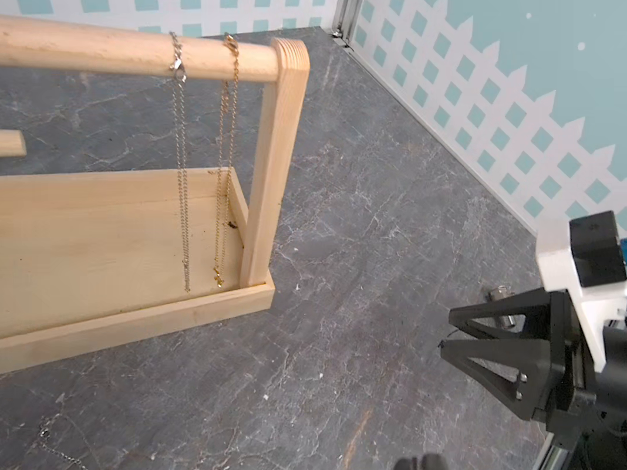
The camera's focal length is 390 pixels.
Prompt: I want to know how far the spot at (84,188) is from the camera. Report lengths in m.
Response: 0.429

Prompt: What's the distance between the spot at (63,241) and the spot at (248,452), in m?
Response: 0.243

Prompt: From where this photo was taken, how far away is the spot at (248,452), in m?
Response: 0.336

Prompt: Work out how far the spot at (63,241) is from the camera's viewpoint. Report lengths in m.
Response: 0.418

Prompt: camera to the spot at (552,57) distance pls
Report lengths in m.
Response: 0.543

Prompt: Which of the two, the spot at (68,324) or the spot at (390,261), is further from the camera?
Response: spot at (390,261)

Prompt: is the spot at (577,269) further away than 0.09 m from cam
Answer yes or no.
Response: Yes.

